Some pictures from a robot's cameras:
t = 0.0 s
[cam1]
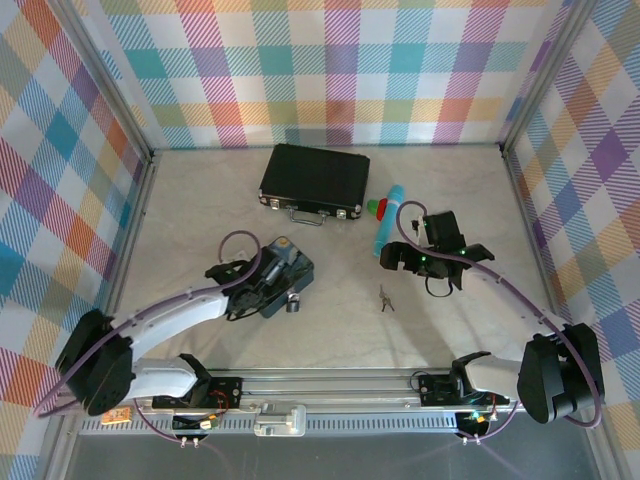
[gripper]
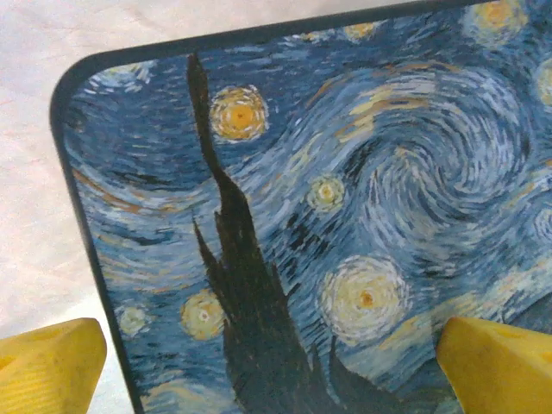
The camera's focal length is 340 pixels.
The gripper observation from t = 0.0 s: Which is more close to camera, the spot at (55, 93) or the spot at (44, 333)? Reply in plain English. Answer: The spot at (44, 333) is nearer the lens.
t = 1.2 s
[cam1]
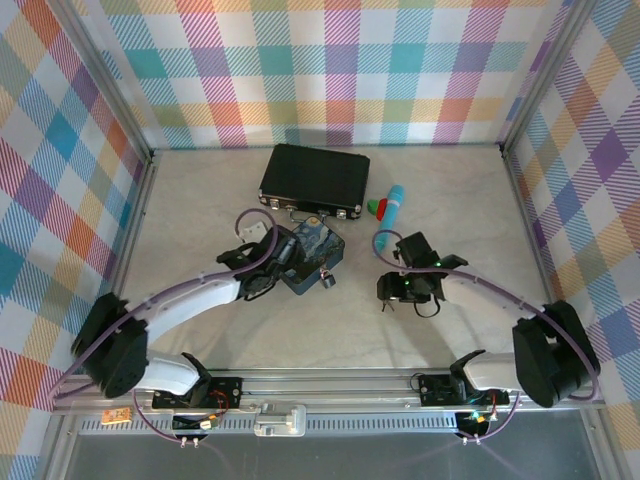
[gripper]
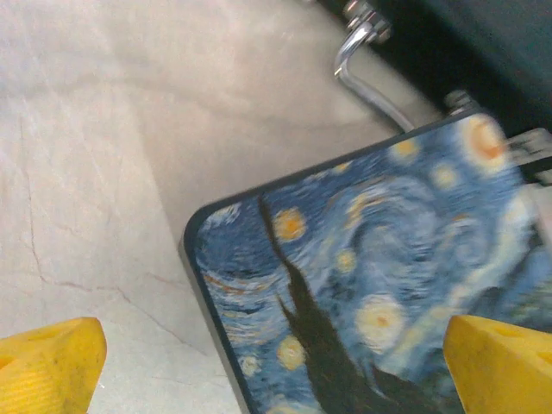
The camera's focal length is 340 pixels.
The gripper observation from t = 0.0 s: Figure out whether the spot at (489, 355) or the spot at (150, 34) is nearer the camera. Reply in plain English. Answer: The spot at (489, 355) is closer to the camera.
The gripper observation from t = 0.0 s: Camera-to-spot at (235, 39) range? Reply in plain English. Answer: About 14.1 centimeters.
